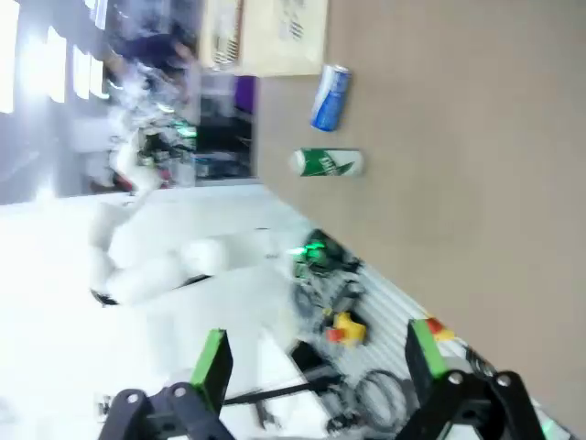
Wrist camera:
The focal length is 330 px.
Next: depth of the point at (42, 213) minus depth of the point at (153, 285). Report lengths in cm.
58.6
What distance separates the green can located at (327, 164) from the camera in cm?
57.8
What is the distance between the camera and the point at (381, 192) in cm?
59.0
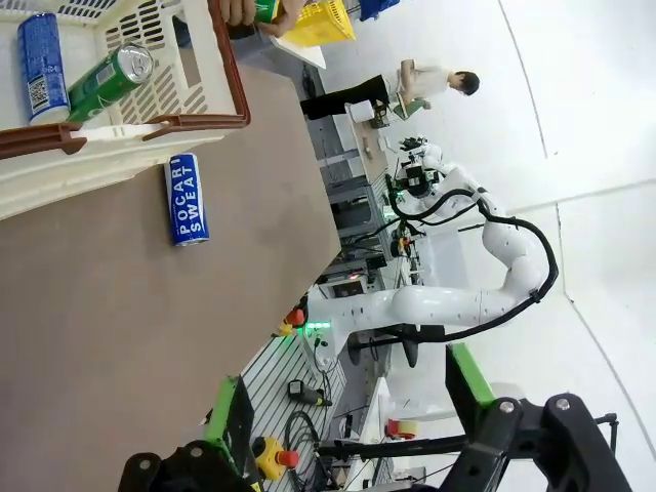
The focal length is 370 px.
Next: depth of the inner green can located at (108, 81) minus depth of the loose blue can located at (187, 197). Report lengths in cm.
-19.0
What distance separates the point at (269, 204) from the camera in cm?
81.5
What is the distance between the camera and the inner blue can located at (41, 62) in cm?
26.8
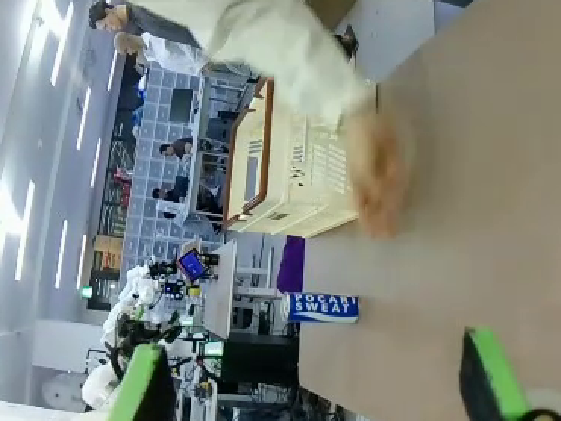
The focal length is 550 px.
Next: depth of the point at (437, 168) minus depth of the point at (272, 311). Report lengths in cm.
-353.5
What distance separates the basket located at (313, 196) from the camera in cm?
91.6
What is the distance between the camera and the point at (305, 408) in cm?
364.0
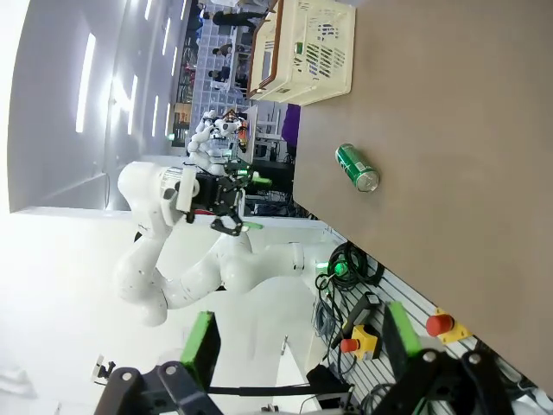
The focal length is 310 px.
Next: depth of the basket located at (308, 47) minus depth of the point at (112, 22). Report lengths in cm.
-215.9
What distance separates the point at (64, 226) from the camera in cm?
160.5
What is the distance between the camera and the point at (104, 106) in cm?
322.2
